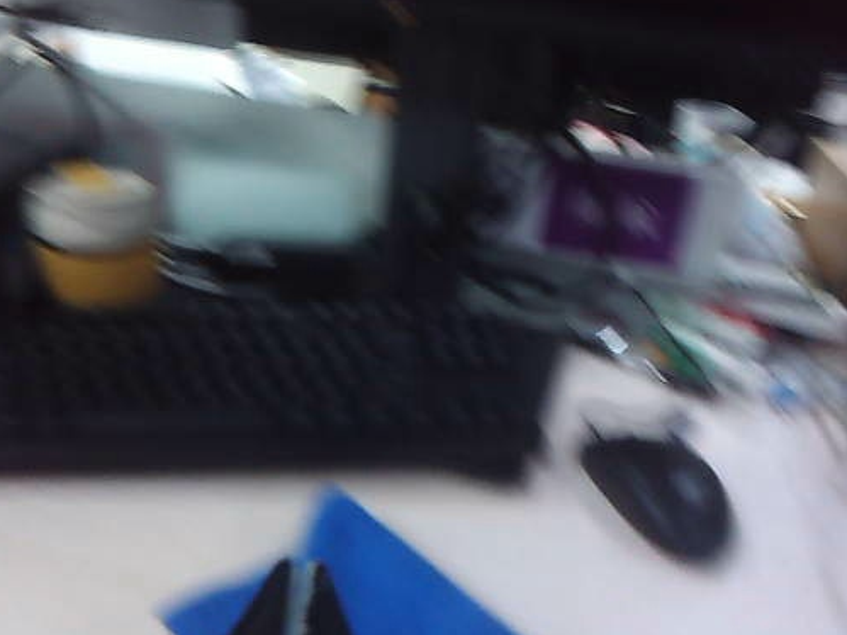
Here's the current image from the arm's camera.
[INFO] gripper-frame offset to the blue rag at 377,586 (centimeters): 0.8 right, then 23.8 down, then 18.6 forward
